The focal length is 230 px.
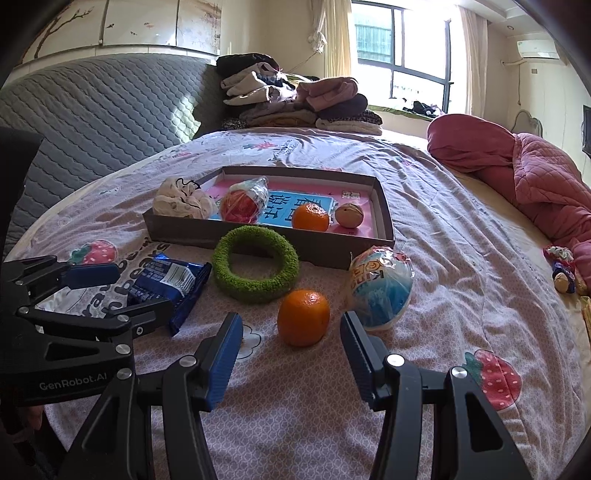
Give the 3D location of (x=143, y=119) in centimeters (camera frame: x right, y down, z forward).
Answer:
(-65.1, -60.4, 68.5)

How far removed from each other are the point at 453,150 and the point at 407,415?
2.966 ft

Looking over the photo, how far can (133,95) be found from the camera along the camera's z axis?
0.588 meters

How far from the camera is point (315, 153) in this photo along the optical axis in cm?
59.1

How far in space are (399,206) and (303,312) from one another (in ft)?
0.948

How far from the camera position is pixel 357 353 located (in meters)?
0.087

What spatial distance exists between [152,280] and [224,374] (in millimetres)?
124

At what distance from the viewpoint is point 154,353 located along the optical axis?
0.442 feet

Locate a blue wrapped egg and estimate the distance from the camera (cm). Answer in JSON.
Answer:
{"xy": [380, 288], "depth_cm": 13.1}

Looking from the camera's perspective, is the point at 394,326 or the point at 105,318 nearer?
the point at 105,318

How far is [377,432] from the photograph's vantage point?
0.096 meters

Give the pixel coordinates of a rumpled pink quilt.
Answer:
(536, 177)

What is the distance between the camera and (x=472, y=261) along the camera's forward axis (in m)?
0.213

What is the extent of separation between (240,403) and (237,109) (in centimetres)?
153.6

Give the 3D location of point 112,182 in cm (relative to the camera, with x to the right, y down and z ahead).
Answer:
(-49.1, -20.6, 44.7)

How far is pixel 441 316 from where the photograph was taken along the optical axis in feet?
0.507

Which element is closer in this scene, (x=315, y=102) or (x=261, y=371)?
(x=261, y=371)

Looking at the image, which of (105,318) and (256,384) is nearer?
(105,318)

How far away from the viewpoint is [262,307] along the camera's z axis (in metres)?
0.173
